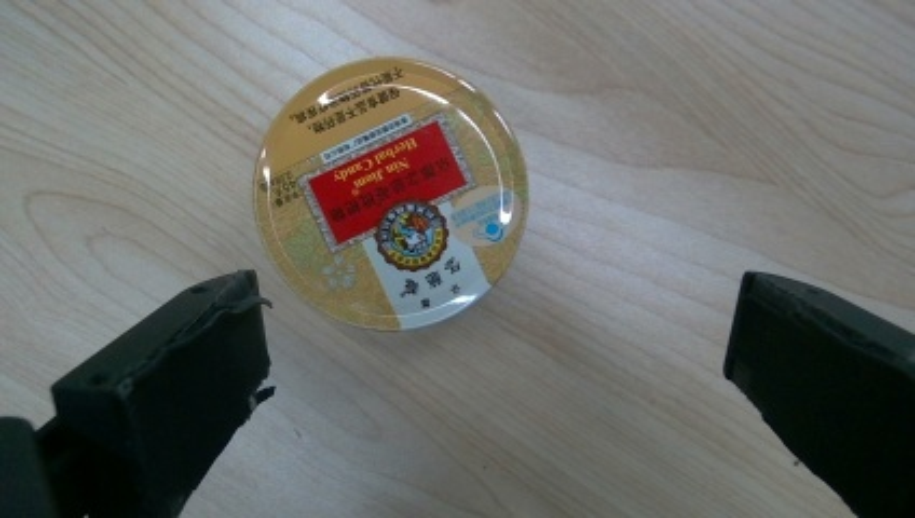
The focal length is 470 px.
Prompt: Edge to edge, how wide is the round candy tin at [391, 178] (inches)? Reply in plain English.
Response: The round candy tin at [391, 178] is roughly 2.6 in across.

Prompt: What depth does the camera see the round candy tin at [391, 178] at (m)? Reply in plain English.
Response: Along the camera's viewing axis, the round candy tin at [391, 178] is 0.118 m out.

